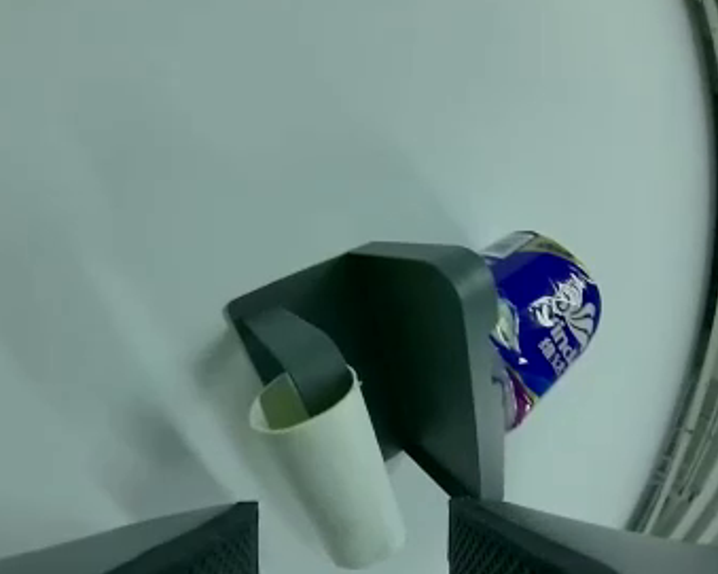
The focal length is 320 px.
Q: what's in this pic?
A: A wrist-camera view of a pale surface with a dark grey angled bracket-like part, a white tube hooked over its curved arm, and a shiny blue printed package behind it, with gripper fingers at the bottom edge.
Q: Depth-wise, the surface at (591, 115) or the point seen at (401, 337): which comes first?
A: The nearer one is the point seen at (401, 337).
